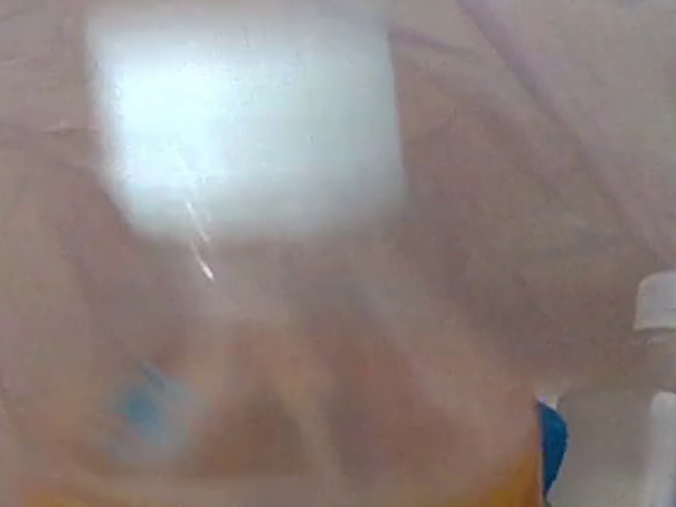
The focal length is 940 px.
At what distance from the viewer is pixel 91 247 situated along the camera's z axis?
202mm

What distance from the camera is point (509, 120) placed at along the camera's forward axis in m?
0.242

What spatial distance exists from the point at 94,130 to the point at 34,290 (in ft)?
0.121

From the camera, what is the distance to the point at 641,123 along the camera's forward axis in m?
0.235

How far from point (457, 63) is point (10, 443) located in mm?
133

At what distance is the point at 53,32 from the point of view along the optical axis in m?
0.170

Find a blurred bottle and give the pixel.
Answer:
(275, 477)

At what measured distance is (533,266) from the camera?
29.8 cm

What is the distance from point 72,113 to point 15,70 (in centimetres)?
1.7

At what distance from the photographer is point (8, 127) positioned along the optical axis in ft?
0.569

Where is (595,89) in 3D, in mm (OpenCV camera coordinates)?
(59, -38, 229)

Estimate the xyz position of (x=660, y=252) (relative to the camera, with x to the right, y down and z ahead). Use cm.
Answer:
(8.8, 0.0, 27.7)

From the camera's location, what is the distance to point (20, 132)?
6.92 inches

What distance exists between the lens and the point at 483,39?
0.715 ft
